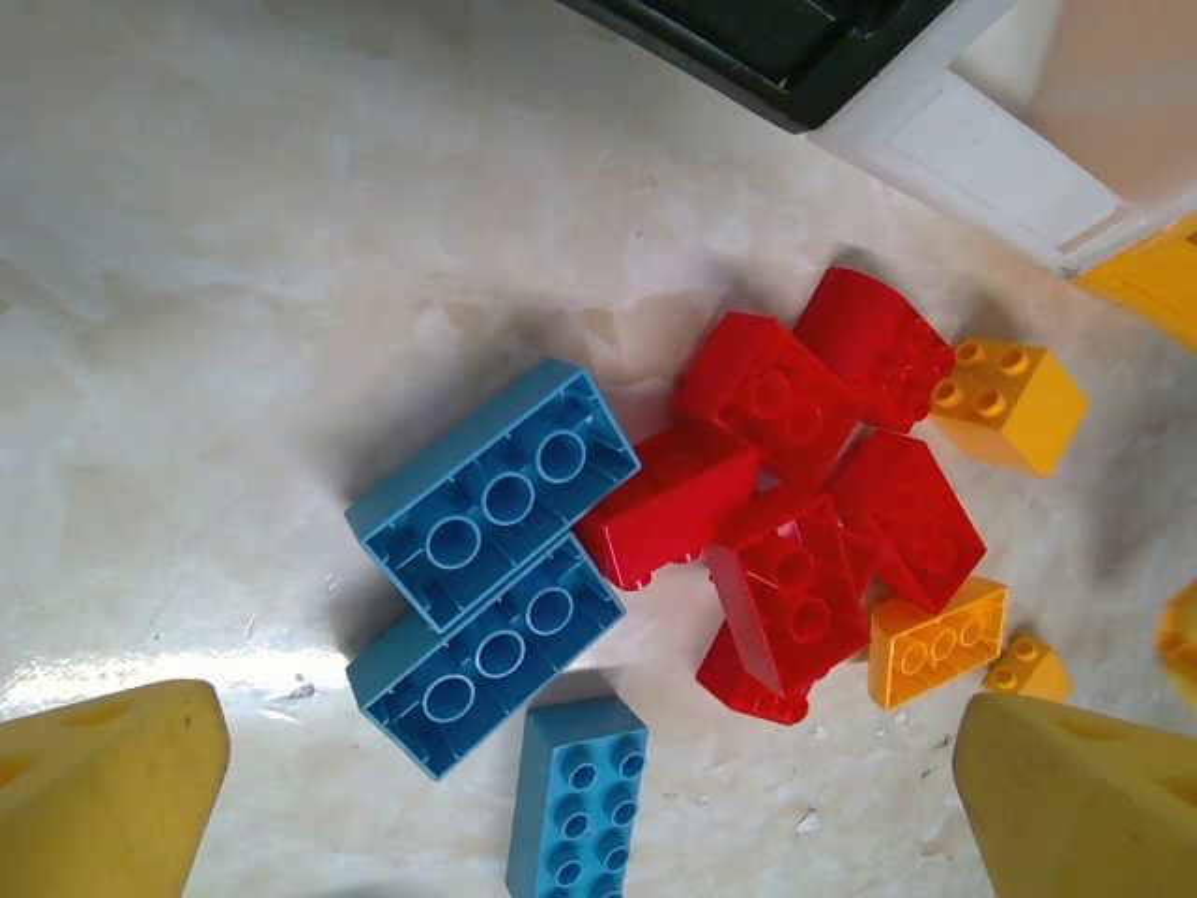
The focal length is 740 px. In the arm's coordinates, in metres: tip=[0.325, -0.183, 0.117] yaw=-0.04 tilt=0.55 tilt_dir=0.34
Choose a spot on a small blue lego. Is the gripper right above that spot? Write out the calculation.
Small blue lego: pixel (483, 500)
Where the gripper would land: (401, 521)
Gap right in the picture ≈ 0.018 m
Gap up in the picture ≈ 0.005 m
Picture right, in the arm's axes = (cos(yaw), sin(yaw)) = (cos(-0.04), sin(-0.04)) = (0.999, -0.040)
Picture up, in the arm's axes = (-sin(yaw), cos(yaw)) = (0.040, 0.999)
Move = gap right · picture right + gap up · picture up = 0.018 · (0.999, -0.040) + 0.005 · (0.040, 0.999) = (0.018, 0.004) m
Target = tip + move = (0.325, -0.183) + (0.018, 0.004) = (0.343, -0.179) m
Length of the move = √(0.018² + 0.004²) = 0.018 m
Lined up (within 0.02 m)? 0.018 < 0.02, so yes
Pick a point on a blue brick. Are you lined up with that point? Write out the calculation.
Blue brick: pixel (584, 756)
Where the gripper would land: (401, 521)
Gap right in the picture ≈ 0.046 m
Gap up in the picture ≈ -0.075 m
Picture right, in the arm's axes = (cos(yaw), sin(yaw)) = (cos(-0.04), sin(-0.04)) = (0.999, -0.040)
Picture up, in the arm's axes = (-sin(yaw), cos(yaw)) = (0.040, 0.999)
Move = gap right · picture right + gap up · picture up = 0.046 · (0.999, -0.040) + (-0.075) · (0.040, 0.999) = (0.043, -0.077) m
Target = tip + move = (0.325, -0.183) + (0.043, -0.077) = (0.368, -0.260) m
Length of the move = √(0.043² + (-0.077)²) = 0.088 m
Lined up (within 0.02 m)? 0.088 ≥ 0.02, so no
